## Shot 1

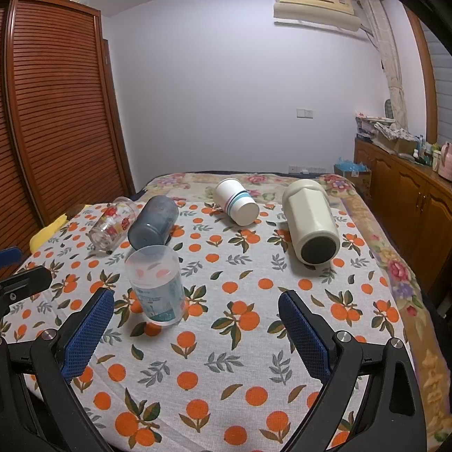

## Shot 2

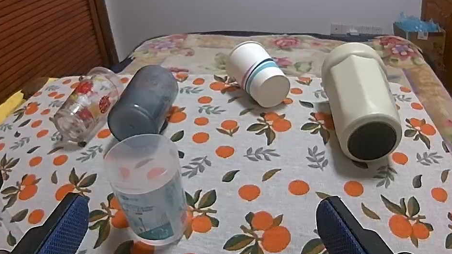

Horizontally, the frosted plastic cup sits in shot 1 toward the left.
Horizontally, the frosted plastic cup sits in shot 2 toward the left.
